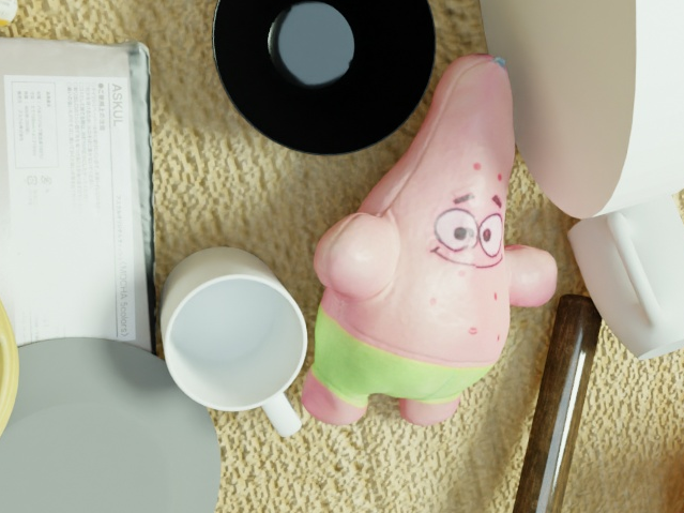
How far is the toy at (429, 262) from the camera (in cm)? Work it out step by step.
Edge pixels: (514, 126), (305, 410)
Real size ≈ 20.6 cm
Apparent size = sqrt((514 - 305)^2 + (410 - 126)^2) = 353 px
Focal length ≈ 980 px
Distance from the camera = focal length * real size / apparent size = 980 * 20.6 / 353 = 57.2 cm
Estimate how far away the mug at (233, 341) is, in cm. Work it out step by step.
Edge pixels: (231, 247), (231, 411)
Real size ≈ 9.4 cm
Apparent size = 411 - 247 = 164 px
Distance from the camera = focal length * real size / apparent size = 980 * 9.4 / 164 = 56.2 cm
